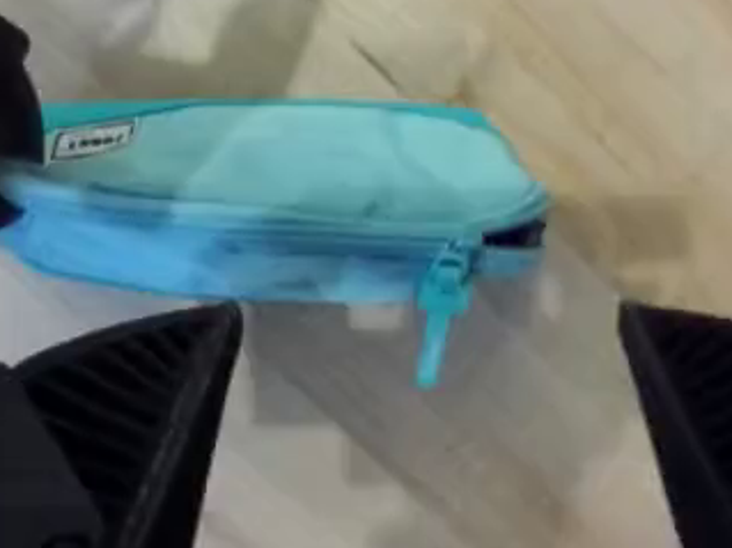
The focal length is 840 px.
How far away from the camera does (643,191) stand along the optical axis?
0.390 metres

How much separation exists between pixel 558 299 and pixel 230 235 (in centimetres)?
17.0

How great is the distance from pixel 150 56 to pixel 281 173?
0.381 ft

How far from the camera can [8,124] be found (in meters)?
0.289

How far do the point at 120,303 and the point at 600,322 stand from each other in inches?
8.75

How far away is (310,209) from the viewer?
298 mm

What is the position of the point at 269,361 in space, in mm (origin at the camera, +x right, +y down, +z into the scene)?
(-44, 40, 392)

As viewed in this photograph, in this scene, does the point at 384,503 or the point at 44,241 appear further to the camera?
the point at 384,503

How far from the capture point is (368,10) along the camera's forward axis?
38.1 centimetres

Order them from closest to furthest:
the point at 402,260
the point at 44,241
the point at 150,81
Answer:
the point at 402,260, the point at 44,241, the point at 150,81

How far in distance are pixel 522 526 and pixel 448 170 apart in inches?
7.35

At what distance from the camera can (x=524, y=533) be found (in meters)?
0.402

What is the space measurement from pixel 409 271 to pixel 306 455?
0.417 ft

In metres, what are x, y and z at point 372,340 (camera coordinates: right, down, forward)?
(0.003, 0.031, 0.393)

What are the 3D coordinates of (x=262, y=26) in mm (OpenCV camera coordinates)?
(-46, -112, 381)

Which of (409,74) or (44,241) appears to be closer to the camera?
(44,241)

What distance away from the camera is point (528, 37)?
38.4 cm

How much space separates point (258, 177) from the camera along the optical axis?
0.304 m

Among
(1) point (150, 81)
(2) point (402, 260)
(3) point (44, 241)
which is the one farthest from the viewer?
(1) point (150, 81)

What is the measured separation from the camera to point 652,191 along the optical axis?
0.390 meters

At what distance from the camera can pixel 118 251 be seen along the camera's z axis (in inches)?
12.76

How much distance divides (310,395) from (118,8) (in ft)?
0.641
